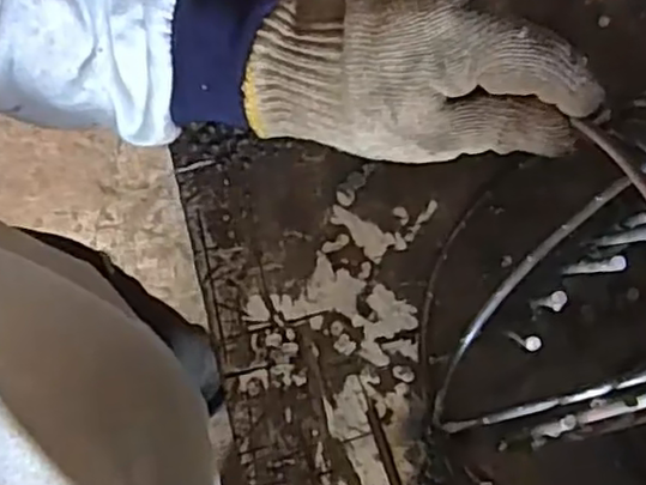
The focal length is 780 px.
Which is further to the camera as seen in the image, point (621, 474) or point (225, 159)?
point (225, 159)

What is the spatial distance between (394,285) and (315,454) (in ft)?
0.28

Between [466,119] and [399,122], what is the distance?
0.03m

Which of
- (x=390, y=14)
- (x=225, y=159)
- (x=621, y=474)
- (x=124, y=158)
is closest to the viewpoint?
(x=390, y=14)

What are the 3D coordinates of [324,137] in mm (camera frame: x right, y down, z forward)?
(1, -45, 338)

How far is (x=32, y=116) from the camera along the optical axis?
1.116ft

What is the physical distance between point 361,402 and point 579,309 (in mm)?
111

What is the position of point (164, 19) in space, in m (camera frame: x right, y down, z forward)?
(-0.059, -0.084, 0.306)

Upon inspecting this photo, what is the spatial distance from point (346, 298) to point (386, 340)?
0.03 meters

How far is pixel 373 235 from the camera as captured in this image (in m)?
0.37

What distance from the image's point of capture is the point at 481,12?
0.29 m

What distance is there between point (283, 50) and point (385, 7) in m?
0.04

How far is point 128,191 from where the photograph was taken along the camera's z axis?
1.33 m

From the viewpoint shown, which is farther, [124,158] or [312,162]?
[124,158]

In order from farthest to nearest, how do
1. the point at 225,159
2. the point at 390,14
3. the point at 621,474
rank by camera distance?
the point at 225,159 → the point at 621,474 → the point at 390,14

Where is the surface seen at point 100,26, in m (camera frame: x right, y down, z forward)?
(-0.083, -0.082, 0.309)

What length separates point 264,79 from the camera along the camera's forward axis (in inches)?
12.62

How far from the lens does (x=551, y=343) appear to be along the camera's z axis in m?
0.35

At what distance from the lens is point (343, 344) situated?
360mm

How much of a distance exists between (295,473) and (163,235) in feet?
3.30

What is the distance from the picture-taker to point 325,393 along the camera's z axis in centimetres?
35.6

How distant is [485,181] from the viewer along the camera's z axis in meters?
0.37

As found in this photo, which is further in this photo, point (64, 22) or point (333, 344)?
point (333, 344)
